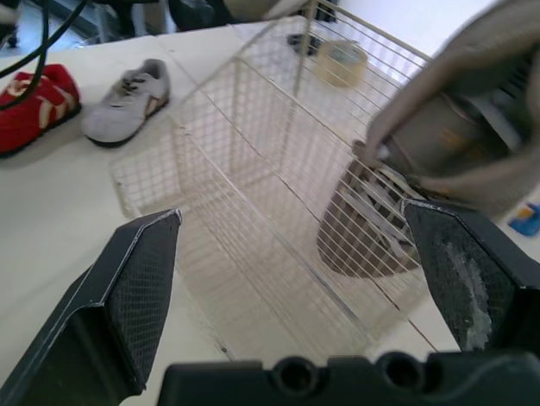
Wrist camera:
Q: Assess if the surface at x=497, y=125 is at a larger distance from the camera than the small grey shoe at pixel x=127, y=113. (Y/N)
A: N
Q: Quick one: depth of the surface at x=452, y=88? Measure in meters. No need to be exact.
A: 0.17 m
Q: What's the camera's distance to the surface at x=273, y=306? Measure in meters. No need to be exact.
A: 0.35 m
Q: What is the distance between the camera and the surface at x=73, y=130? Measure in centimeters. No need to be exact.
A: 47 cm
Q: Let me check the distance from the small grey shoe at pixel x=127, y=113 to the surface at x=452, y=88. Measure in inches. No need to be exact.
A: 16 in
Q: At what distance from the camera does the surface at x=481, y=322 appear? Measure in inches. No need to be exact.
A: 3 in
